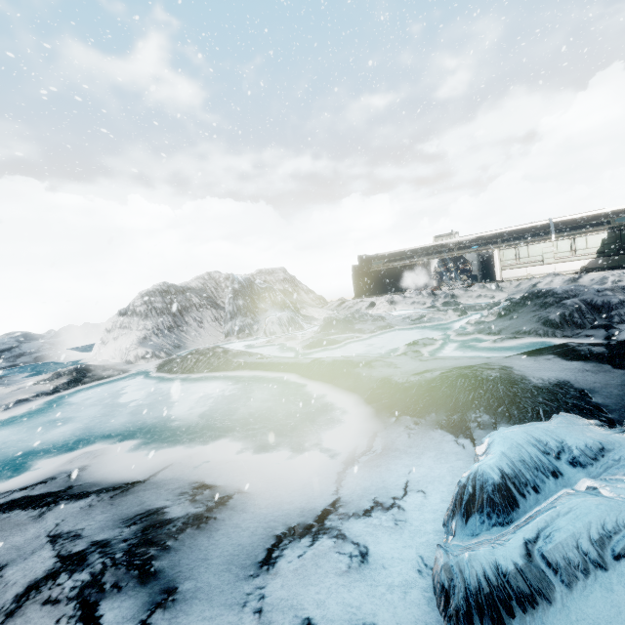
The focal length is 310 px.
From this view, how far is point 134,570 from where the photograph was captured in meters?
3.31

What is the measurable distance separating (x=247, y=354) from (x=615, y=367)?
12.5m

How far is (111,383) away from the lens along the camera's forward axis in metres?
15.0

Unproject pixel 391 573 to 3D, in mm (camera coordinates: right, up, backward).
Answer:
(753, -2503, -2994)

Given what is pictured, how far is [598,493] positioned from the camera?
9.78 feet

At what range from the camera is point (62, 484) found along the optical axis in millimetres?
5812

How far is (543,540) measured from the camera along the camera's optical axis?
8.74 feet

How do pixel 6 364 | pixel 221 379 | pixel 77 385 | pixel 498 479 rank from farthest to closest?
pixel 6 364 → pixel 77 385 → pixel 221 379 → pixel 498 479

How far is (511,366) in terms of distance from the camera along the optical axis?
22.9 feet

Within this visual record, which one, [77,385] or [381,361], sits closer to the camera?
[381,361]

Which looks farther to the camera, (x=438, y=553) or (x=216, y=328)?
(x=216, y=328)

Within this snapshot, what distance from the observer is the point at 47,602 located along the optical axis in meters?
3.01

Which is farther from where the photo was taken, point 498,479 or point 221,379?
point 221,379

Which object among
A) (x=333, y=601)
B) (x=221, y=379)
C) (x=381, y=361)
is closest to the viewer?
(x=333, y=601)

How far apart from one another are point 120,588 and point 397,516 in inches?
119

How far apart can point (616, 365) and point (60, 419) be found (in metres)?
15.8

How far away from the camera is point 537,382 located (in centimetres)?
603

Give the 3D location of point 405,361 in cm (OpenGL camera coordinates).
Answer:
(289, -153, -967)

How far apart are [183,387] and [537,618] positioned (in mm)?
12525

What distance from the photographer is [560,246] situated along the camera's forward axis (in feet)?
80.0

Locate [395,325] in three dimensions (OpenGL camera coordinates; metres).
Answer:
(4.79, -0.77, -18.16)

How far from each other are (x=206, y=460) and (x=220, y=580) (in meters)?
3.22

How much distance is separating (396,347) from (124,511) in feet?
37.9
